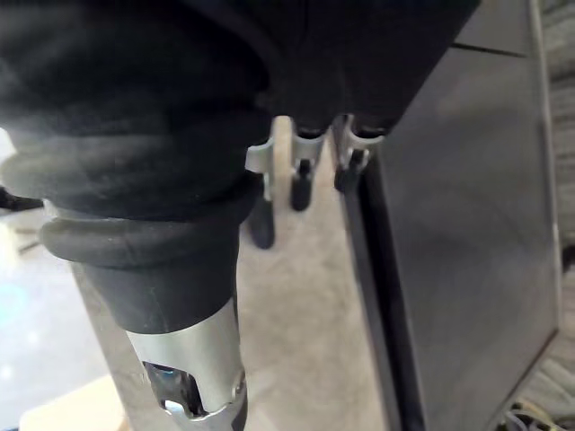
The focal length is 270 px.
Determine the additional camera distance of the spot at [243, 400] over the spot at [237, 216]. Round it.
My estimate is 3 centimetres.

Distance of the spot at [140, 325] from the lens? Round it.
The camera is 7 centimetres from the spot at [140, 325].

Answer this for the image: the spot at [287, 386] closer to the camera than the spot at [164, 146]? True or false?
false

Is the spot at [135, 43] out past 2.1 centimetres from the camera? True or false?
true

